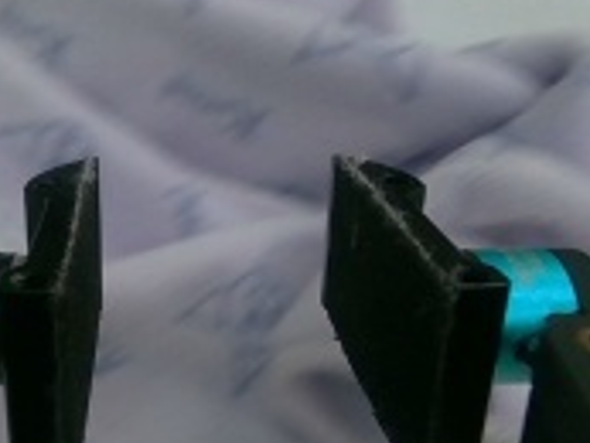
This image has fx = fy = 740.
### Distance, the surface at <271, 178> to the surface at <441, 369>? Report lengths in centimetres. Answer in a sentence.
I'd say 12.9 centimeters.

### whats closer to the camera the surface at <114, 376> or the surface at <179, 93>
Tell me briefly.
The surface at <114, 376>, I think.

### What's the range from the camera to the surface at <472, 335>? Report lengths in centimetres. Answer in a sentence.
It's about 7.5 centimeters away.

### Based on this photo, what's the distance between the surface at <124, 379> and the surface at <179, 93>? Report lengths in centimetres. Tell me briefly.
Best guess: 7.9 centimeters.

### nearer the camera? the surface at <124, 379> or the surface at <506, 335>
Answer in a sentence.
The surface at <506, 335> is closest.

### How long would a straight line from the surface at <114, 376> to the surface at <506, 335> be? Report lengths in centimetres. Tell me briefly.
approx 10.5 centimeters

